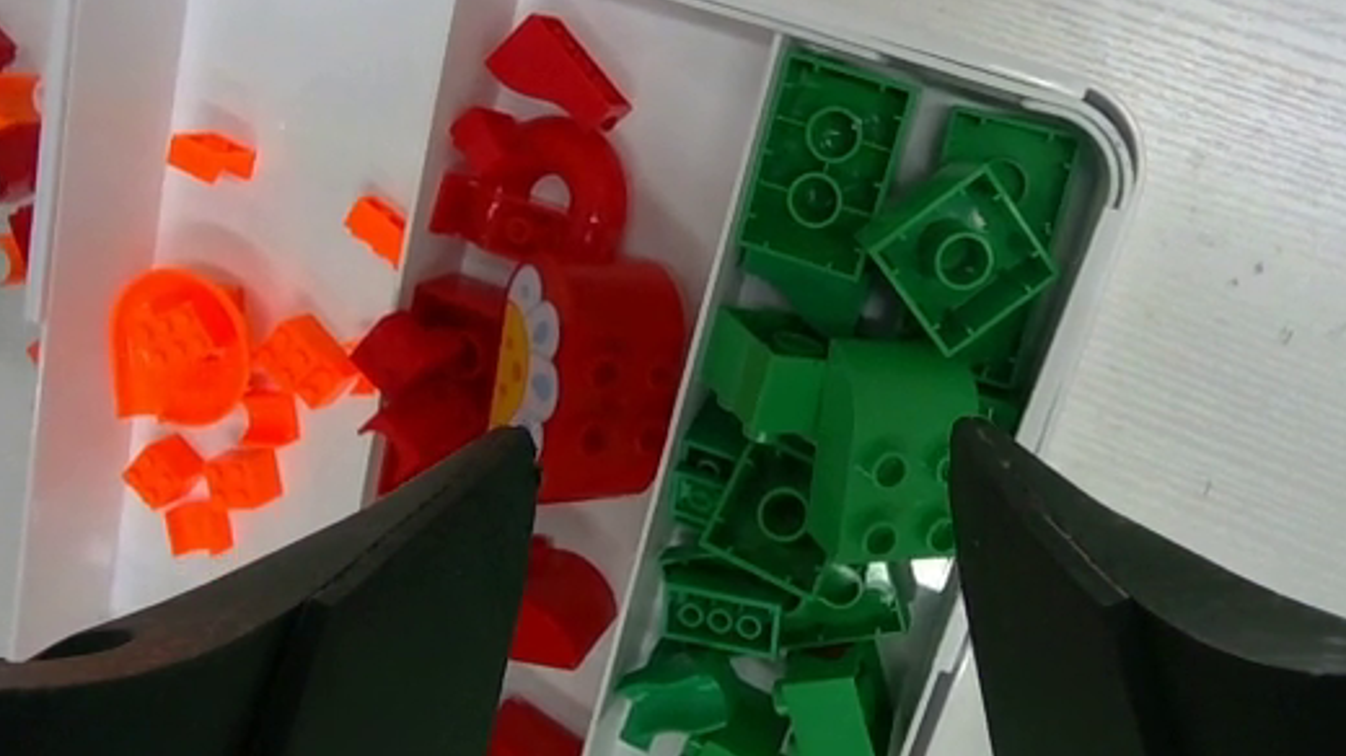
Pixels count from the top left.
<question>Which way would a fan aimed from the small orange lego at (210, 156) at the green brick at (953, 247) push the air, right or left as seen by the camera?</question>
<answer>right</answer>
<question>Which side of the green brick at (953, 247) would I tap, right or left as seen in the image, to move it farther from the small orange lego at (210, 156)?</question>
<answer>left</answer>
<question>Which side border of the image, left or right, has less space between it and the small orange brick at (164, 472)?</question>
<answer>left</answer>
